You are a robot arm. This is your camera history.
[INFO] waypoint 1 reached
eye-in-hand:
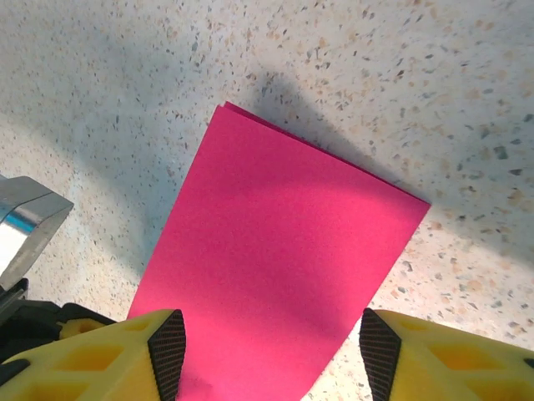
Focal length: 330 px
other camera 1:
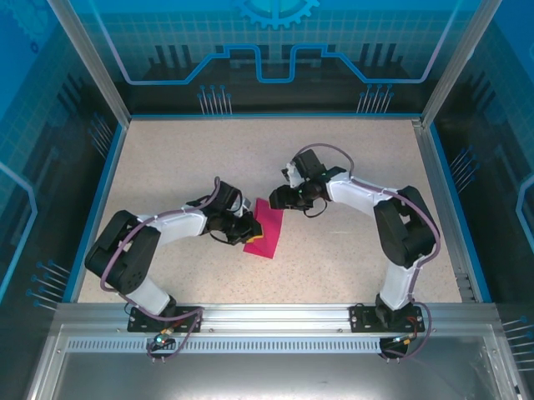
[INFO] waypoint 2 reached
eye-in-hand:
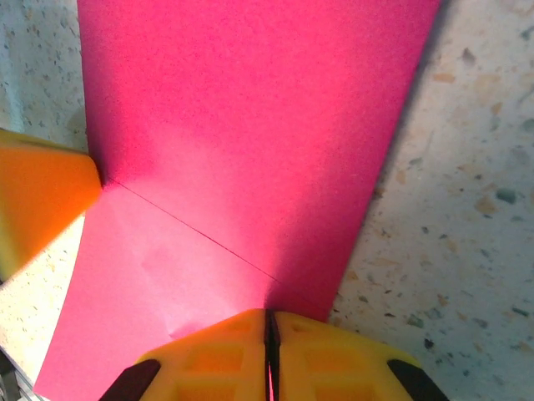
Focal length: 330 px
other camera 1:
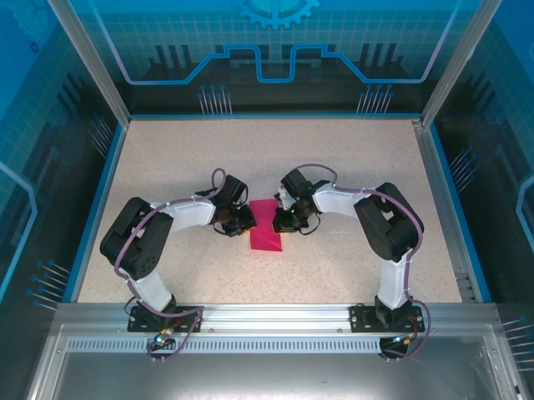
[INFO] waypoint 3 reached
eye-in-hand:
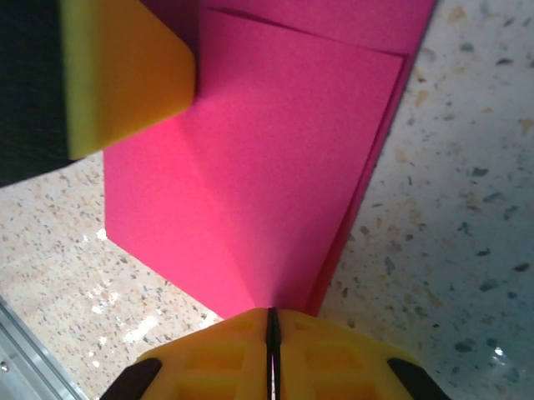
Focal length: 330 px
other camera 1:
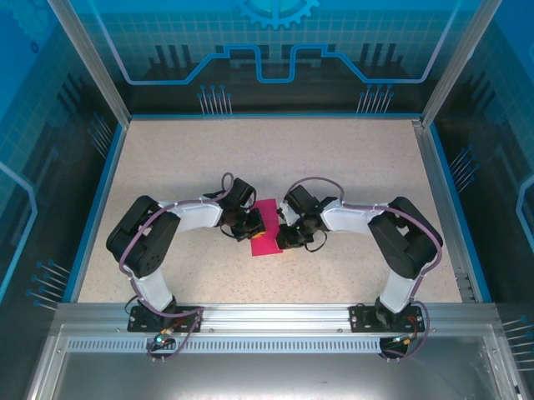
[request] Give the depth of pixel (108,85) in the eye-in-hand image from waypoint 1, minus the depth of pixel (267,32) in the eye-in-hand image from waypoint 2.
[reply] 163mm
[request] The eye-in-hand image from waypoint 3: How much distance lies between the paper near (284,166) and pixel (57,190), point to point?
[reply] approx. 123mm
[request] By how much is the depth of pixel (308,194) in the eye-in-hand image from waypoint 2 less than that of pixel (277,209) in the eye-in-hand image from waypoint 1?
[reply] 65mm
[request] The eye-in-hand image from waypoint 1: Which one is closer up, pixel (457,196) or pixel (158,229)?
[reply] pixel (457,196)
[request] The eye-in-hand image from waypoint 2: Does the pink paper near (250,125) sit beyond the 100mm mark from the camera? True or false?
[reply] false
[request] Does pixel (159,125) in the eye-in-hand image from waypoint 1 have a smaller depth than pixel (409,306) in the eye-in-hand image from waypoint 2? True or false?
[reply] false
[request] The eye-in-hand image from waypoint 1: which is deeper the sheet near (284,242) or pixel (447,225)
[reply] the sheet near (284,242)
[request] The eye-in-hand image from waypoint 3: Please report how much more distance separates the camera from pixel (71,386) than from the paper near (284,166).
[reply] approx. 137mm
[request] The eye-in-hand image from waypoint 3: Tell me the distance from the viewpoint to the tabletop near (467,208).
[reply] approx. 64mm
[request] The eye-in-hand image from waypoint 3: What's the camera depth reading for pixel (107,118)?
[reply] approx. 62mm
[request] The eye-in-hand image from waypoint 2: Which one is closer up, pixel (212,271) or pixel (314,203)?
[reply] pixel (314,203)
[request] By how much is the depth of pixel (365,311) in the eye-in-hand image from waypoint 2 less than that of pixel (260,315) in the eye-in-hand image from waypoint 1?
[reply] 75mm
